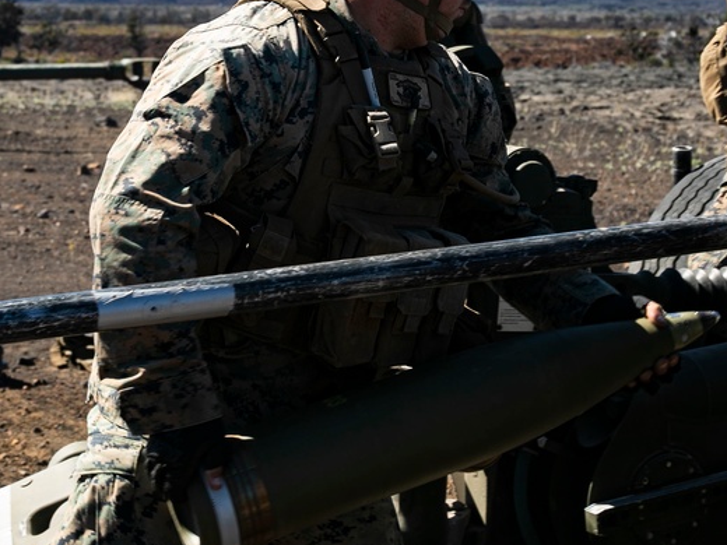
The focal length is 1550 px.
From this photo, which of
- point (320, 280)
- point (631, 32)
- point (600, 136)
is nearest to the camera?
point (320, 280)

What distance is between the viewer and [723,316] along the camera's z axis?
4894 mm

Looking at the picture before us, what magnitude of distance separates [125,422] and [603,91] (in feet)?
78.8

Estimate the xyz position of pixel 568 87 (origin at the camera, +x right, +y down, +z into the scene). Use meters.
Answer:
(3.71, -3.35, 28.05)

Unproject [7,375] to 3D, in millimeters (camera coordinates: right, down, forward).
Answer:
(-1855, 535, 8119)

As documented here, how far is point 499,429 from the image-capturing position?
10.4 ft

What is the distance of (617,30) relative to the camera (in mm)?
71851

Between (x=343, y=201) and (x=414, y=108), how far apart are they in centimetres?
27

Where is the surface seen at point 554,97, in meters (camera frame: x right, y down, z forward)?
(3.15, -2.89, 25.56)

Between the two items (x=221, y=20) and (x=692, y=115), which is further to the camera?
(x=692, y=115)

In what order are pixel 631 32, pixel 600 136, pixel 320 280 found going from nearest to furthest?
pixel 320 280
pixel 600 136
pixel 631 32

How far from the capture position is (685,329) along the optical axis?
3389mm

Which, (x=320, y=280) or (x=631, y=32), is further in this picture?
(x=631, y=32)

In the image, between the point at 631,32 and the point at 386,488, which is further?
the point at 631,32

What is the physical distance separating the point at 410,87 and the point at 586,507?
1301 mm

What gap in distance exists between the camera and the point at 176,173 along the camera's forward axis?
2.96 metres

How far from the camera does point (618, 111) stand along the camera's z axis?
22478 mm

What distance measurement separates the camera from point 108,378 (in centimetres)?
302

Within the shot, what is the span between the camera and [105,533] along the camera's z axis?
3137 millimetres

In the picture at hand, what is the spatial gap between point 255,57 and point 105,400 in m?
0.76

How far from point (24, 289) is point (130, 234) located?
25.8 ft

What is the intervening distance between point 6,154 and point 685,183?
13079 mm

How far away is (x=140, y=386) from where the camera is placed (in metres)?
2.95
